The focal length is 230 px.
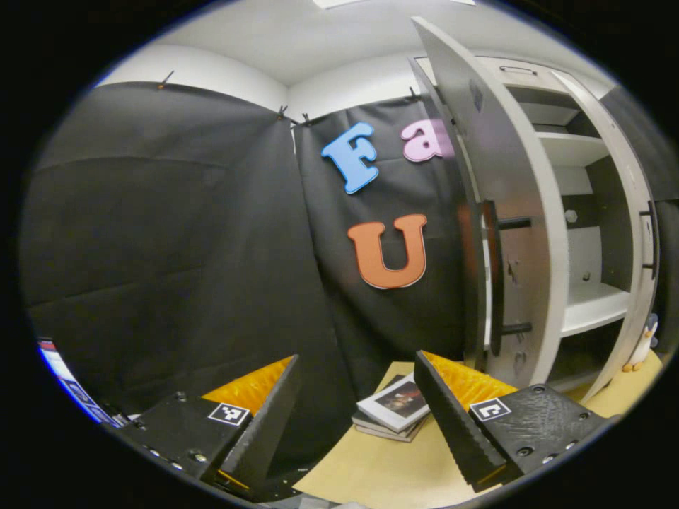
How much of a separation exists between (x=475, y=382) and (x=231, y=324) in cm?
69.6

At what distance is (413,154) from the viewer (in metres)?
0.709

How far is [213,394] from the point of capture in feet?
0.271

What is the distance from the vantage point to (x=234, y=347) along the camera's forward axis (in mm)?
612

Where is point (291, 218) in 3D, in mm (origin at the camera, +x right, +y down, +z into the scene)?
(-187, -158, 844)

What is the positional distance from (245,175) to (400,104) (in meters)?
0.679

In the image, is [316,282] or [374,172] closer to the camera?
[374,172]

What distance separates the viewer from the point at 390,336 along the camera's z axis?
84.1cm

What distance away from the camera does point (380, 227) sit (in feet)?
2.613

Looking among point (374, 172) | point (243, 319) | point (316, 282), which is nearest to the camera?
point (243, 319)

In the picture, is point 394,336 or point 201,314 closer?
point 201,314

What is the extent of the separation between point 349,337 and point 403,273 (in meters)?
0.406

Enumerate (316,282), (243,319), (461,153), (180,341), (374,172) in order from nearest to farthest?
(461,153), (180,341), (243,319), (374,172), (316,282)

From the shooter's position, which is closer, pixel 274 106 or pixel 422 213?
pixel 422 213

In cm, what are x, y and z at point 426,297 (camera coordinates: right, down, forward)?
(31.3, 17.7, 76.5)

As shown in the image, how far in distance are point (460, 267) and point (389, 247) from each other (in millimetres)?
268

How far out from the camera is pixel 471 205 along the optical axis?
29.1 centimetres

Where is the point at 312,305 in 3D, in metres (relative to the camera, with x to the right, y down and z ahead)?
(-0.110, 0.230, 0.870)

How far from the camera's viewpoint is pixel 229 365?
0.583m

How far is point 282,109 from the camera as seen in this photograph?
0.835m

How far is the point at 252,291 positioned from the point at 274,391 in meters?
0.654

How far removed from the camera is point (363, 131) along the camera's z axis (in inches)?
30.09

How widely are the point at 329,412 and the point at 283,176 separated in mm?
1204
